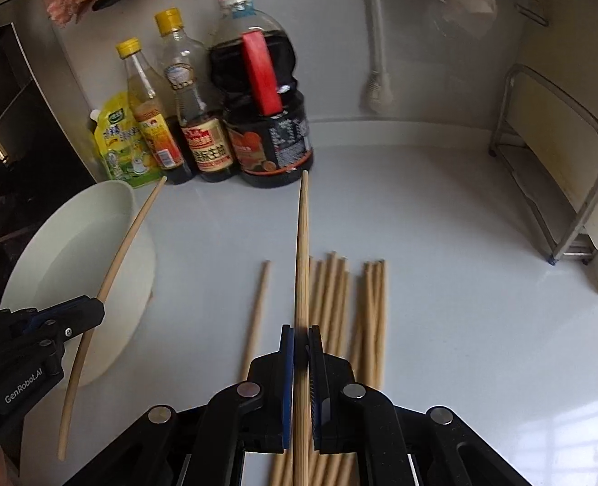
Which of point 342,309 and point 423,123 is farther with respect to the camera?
point 423,123

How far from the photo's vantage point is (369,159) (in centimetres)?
37.3

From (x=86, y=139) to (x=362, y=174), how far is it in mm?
472

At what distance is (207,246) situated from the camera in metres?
0.315

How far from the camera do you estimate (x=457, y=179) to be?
327 mm

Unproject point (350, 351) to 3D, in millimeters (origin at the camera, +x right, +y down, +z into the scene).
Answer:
(42, 87, 211)

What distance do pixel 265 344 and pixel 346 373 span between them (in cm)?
15.8

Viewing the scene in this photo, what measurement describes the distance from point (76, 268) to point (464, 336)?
473 mm

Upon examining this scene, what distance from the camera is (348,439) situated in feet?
0.191

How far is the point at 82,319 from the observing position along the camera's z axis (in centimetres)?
12.8

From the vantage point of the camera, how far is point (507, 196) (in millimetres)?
295

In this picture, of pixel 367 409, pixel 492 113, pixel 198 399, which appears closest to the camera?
pixel 367 409

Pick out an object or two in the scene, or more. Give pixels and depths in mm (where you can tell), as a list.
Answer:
- bowl (83,243): 336 mm
- metal rack (561,166)

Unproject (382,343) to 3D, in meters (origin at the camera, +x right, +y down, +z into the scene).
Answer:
(0.068, 0.080, 0.209)

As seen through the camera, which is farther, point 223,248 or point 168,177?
point 168,177

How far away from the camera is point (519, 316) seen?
19.8 centimetres

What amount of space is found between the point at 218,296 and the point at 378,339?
15.8cm

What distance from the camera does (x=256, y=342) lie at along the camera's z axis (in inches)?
9.06
